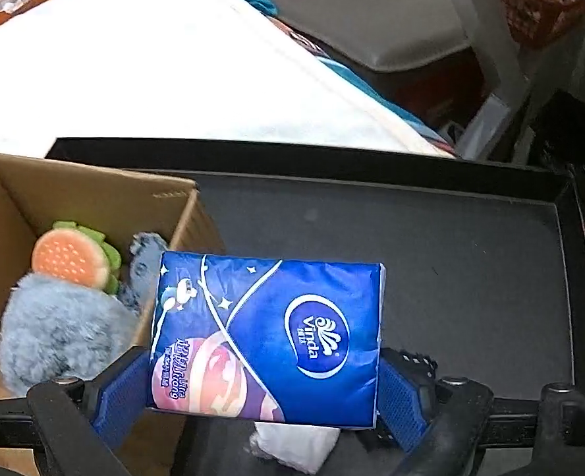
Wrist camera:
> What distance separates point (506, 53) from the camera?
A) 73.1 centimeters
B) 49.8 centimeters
B
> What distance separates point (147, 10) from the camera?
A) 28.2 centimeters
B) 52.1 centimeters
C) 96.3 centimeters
B
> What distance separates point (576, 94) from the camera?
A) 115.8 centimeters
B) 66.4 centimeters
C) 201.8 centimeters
B
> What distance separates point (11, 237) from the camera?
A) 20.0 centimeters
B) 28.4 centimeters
B
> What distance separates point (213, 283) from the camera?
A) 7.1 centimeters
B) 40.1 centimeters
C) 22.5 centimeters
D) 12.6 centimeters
D
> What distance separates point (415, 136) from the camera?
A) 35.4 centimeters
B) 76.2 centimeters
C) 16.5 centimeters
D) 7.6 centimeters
A
